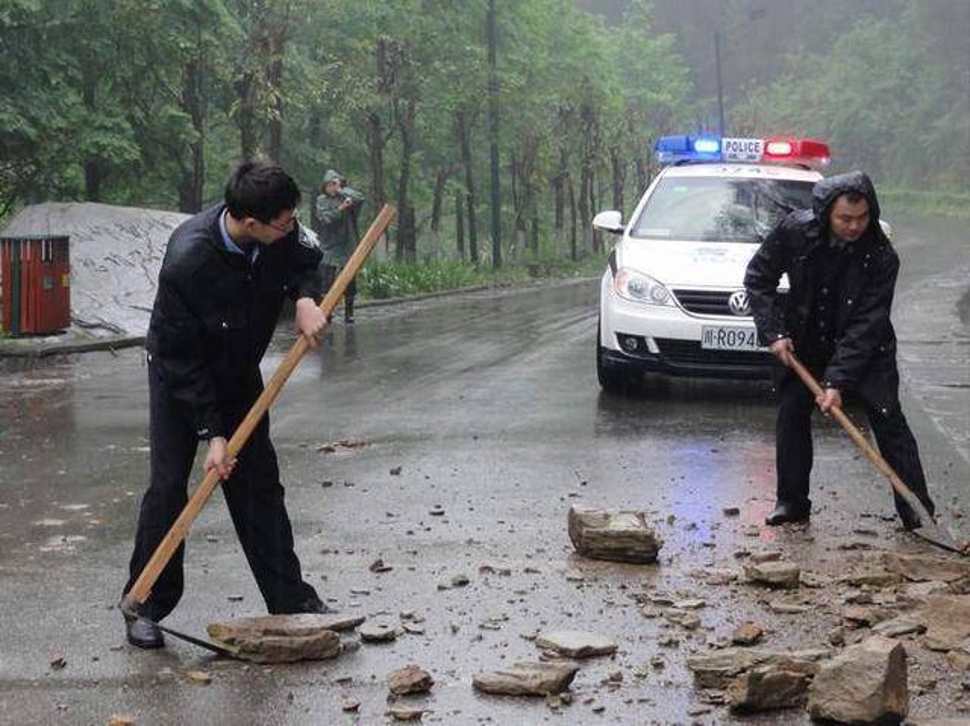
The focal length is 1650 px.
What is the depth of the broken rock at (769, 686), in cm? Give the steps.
Opposite edges: (727, 693), (810, 683)
Actual size: about 24.1 cm
Apparent size = sqrt((810 - 727)^2 + (693 - 683)^2) = 84 px
Distance from the camera = focal length * actual size / apparent size = 1650 * 24.1 / 84 = 473.4 cm
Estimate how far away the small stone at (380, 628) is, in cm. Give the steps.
Opposite edges: (358, 631), (401, 628)
Actual size: about 14.5 cm
Apparent size = sqrt((401 - 358)^2 + (631 - 628)^2) = 43 px
Distance from the camera = focal length * actual size / apparent size = 1650 * 14.5 / 43 = 556.4 cm
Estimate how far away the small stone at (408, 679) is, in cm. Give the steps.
Opposite edges: (388, 681), (434, 681)
Actual size: about 14.0 cm
Apparent size = 434 - 388 = 46 px
Distance from the camera = focal length * actual size / apparent size = 1650 * 14.0 / 46 = 502.2 cm
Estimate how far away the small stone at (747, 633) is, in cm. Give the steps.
Opposite edges: (732, 633), (764, 633)
Actual size: about 10.5 cm
Apparent size = 764 - 732 = 32 px
Distance from the camera = focal length * actual size / apparent size = 1650 * 10.5 / 32 = 541.4 cm
